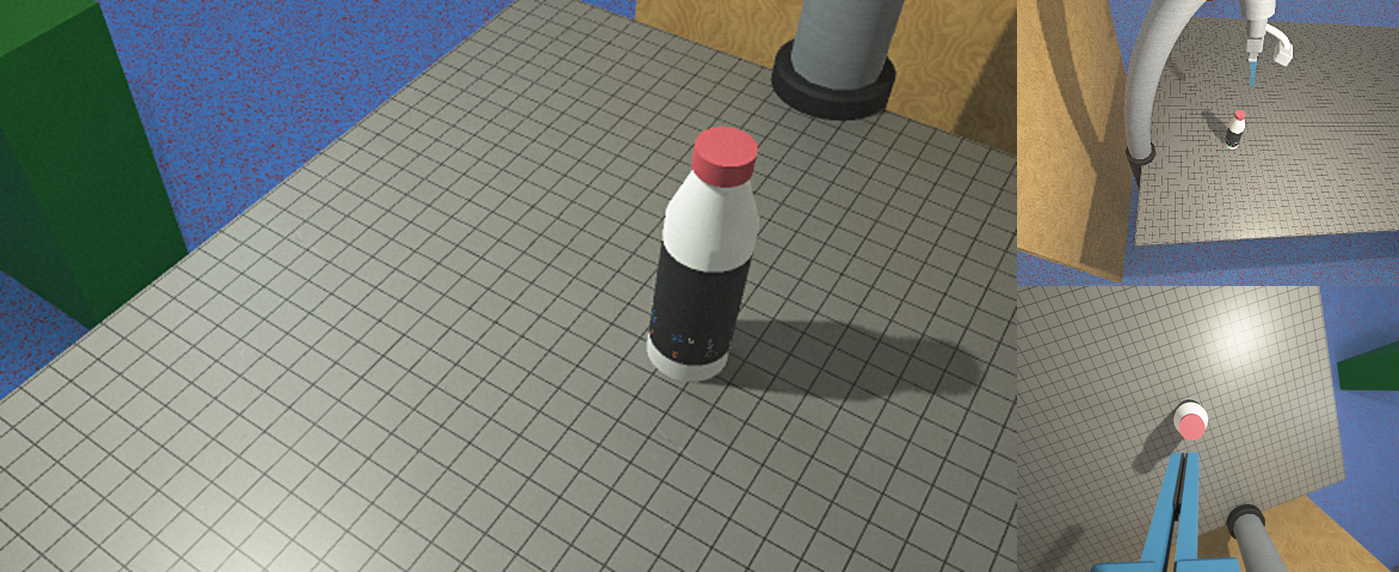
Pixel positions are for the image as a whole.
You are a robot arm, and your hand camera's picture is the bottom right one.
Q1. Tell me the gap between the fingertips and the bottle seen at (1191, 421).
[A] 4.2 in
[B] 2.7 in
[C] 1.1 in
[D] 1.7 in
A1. [A] 4.2 in

